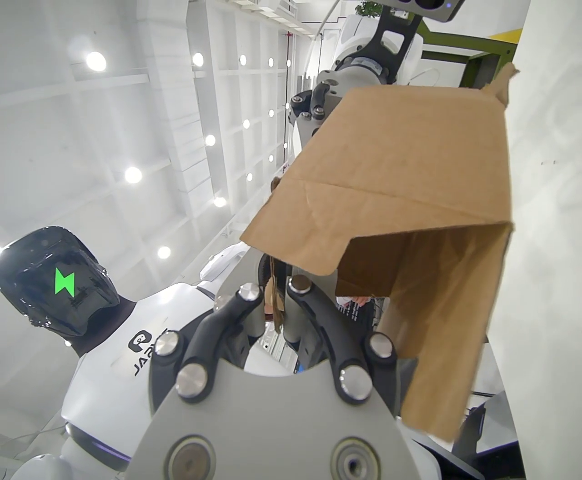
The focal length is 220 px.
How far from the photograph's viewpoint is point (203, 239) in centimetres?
489.4

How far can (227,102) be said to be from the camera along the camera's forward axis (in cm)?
431.6

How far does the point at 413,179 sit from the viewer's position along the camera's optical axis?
0.240 ft

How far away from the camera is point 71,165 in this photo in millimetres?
2704

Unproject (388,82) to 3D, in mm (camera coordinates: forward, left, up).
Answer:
(196, -93, 137)

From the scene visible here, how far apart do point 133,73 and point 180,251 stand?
3.212m

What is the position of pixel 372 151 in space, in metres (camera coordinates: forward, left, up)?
(0.085, -0.033, 0.031)

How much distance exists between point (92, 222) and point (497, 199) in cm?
425.1

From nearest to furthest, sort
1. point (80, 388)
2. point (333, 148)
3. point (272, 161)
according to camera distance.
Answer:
point (333, 148) → point (80, 388) → point (272, 161)

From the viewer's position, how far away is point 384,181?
75 millimetres

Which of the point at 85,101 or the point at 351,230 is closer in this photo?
the point at 351,230

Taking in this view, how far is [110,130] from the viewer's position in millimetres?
3093

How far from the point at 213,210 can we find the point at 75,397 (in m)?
4.930

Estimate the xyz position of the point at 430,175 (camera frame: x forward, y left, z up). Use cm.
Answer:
(7.4, -4.9, 1.9)

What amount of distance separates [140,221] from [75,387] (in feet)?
13.690

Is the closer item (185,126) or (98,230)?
(98,230)

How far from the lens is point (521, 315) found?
0.863 ft

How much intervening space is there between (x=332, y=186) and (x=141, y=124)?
4.518 m

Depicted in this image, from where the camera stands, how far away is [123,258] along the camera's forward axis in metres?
3.562

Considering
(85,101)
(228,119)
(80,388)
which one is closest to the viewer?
(80,388)

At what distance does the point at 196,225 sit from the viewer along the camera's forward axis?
4.590 meters

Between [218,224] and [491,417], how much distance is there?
5.188m

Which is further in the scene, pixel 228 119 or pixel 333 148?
pixel 228 119
